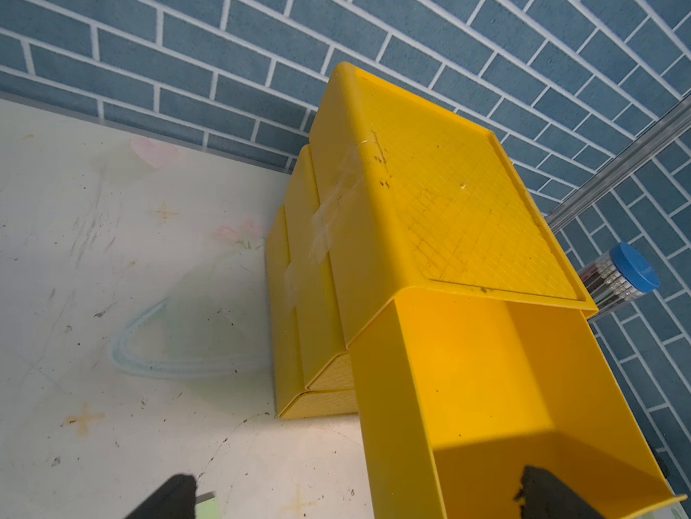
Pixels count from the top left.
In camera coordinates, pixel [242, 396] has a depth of 12.7 inches.
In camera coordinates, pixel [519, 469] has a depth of 8.9 inches.
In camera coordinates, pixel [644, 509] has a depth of 6.9 inches.
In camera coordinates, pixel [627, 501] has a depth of 7.6 inches.
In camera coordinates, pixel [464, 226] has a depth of 9.2 inches.
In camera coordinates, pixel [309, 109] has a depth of 20.0 inches.
